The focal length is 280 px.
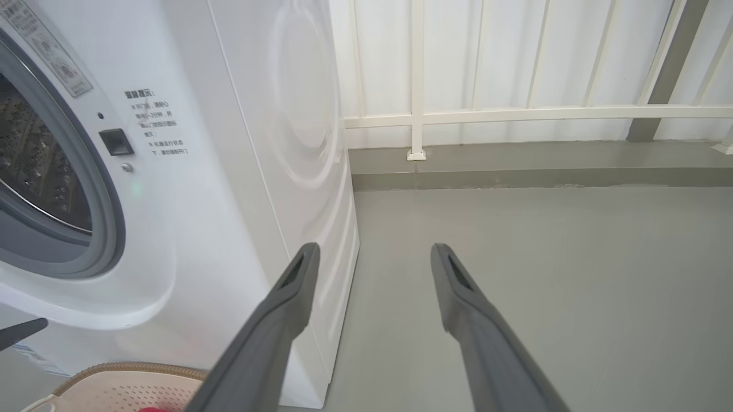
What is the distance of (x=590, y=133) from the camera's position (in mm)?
1184

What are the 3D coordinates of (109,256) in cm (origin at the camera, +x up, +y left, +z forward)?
(-3.3, 30.4, 32.5)

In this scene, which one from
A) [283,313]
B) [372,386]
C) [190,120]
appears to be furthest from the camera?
[372,386]

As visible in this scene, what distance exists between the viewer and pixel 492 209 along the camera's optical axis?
985mm

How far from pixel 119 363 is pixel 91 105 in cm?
42.4

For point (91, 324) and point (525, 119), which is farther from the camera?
point (525, 119)

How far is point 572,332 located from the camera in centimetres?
57.5

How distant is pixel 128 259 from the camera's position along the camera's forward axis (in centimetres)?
32.7

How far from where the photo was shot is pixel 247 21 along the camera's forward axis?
0.24 metres

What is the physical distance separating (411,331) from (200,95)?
0.57m

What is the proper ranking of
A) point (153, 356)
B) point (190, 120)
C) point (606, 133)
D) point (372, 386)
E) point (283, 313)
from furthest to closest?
1. point (606, 133)
2. point (372, 386)
3. point (153, 356)
4. point (190, 120)
5. point (283, 313)

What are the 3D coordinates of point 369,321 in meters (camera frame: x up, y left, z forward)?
(-0.215, -0.007, 0.644)

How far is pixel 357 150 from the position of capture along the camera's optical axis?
1.36m

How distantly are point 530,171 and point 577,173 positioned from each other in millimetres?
166

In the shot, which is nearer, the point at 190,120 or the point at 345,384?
the point at 190,120

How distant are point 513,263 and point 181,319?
75.3cm

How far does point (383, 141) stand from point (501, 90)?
51.5 centimetres

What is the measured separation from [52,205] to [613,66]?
5.205ft

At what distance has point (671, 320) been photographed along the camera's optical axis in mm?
565

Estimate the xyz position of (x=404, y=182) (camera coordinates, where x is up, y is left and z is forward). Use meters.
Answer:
(0.185, -0.155, 1.138)

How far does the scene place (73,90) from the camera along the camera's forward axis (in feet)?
0.70

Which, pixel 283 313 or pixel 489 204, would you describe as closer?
pixel 283 313

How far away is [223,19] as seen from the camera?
0.21 metres
